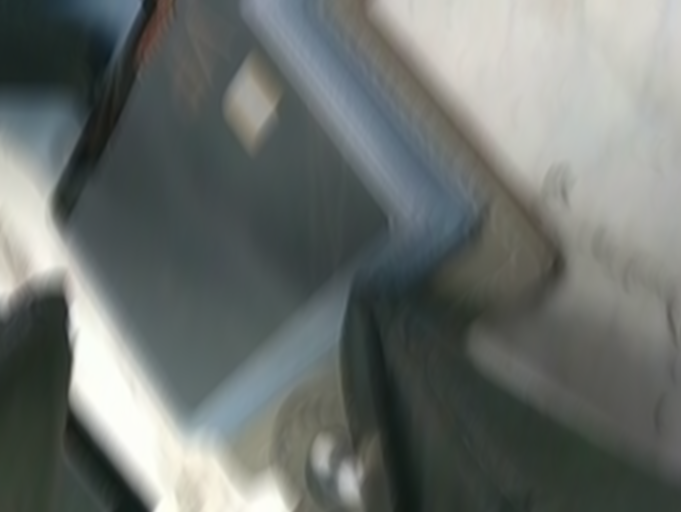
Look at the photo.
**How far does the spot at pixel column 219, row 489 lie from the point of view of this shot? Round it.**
About 9 inches

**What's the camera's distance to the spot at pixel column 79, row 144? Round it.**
About 7 inches

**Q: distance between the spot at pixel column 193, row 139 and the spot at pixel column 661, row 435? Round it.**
About 3 inches

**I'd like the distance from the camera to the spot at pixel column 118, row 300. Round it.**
About 8 inches

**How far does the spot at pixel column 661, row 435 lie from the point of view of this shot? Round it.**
About 5 inches

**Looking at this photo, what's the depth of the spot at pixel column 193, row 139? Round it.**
About 6 inches

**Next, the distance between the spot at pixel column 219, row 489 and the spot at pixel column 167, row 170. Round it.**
About 4 inches

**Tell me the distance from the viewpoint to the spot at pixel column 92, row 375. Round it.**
About 10 inches

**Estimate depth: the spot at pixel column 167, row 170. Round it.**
About 7 inches

